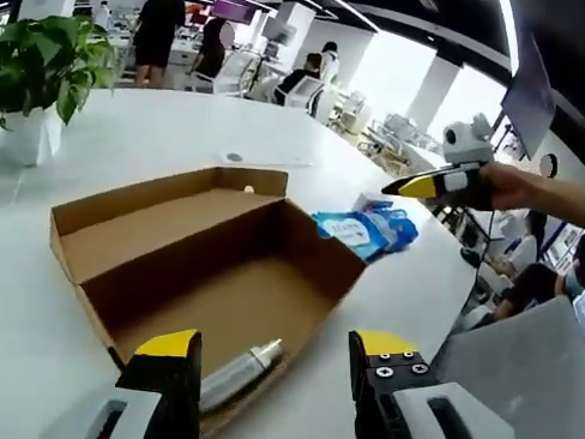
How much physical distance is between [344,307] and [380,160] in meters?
4.082

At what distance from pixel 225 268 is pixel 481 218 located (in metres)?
1.031

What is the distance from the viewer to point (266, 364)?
0.226m

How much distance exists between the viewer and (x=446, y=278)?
56.2 cm

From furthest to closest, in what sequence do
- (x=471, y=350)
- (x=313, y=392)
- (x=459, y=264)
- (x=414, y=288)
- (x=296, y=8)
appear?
(x=296, y=8) > (x=459, y=264) > (x=414, y=288) > (x=471, y=350) > (x=313, y=392)

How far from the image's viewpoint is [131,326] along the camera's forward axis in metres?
0.214

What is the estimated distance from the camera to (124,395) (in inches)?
1.97

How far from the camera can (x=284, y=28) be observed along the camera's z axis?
10.401ft

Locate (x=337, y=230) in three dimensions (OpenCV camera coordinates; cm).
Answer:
(8.3, 2.1, 46.3)

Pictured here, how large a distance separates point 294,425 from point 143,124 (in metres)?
0.725

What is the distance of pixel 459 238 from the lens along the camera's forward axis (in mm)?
1803

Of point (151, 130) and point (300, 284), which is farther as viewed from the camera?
point (151, 130)

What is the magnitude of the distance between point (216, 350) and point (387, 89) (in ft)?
18.408

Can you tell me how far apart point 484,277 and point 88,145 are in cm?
239.1

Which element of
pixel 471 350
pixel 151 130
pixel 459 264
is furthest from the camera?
pixel 459 264

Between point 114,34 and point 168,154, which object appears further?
point 114,34

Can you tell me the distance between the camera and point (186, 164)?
1.623 feet

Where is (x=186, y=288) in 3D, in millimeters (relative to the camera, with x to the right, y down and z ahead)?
(-130, 85, 284)

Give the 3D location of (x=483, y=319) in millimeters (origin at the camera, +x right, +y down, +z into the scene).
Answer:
(770, 392, 735)

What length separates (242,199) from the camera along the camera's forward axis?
0.358 meters

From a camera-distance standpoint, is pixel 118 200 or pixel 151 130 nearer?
pixel 118 200

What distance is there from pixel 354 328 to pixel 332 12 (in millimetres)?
7013

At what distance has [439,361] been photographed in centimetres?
35.5
